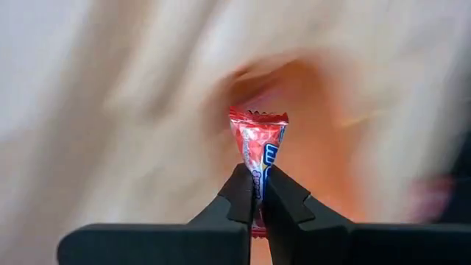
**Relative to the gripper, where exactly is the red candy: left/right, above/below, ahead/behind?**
Approximately 0.2 cm left, 2.5 cm up and 0.4 cm back.

